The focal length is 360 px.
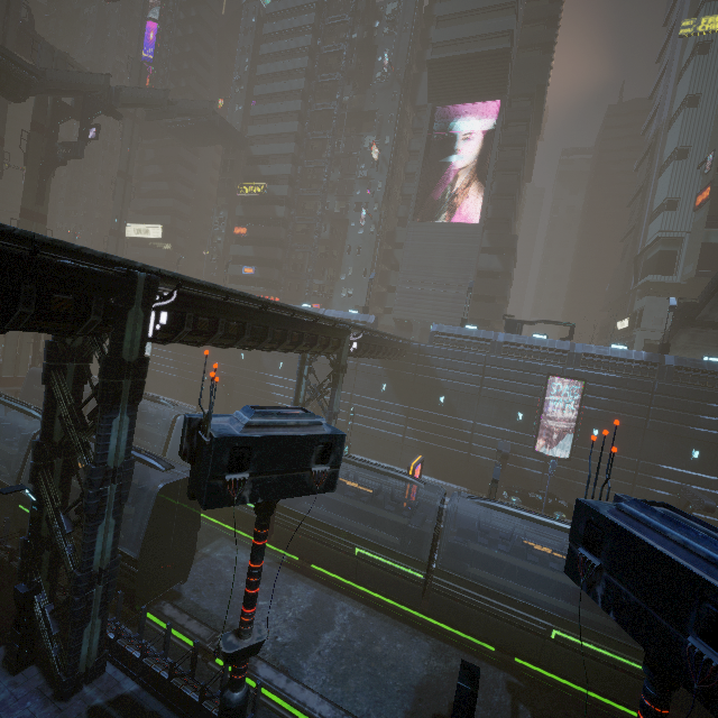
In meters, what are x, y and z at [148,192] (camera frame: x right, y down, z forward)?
(-38.71, -30.66, 66.06)

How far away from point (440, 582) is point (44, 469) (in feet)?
49.5

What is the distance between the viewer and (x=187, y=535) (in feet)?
49.1

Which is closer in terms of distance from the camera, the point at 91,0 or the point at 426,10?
the point at 426,10

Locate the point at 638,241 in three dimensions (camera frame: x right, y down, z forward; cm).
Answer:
(3901, -1634, 5003)

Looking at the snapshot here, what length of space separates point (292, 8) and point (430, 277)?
1785 inches

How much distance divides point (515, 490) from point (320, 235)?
1579 inches

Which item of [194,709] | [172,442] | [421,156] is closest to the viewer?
[194,709]

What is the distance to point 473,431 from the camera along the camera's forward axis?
3178 centimetres

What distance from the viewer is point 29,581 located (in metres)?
10.4

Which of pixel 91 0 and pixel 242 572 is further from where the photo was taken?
pixel 91 0

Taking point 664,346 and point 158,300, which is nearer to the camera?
point 158,300

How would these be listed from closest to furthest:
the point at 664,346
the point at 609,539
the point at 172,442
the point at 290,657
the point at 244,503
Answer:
the point at 609,539 < the point at 244,503 < the point at 290,657 < the point at 172,442 < the point at 664,346

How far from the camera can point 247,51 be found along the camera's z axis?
56.8m

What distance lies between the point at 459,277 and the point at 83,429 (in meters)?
40.4

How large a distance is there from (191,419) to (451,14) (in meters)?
55.5

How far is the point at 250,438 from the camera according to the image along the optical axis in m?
6.09

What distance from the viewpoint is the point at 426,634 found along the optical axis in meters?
15.9

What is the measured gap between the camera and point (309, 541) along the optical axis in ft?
58.9

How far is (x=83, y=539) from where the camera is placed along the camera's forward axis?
32.0 ft

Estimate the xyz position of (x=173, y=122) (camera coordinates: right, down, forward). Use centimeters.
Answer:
(-2788, -3546, 5391)

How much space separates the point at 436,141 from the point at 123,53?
72594 mm

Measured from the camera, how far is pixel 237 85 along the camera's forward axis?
57562 millimetres
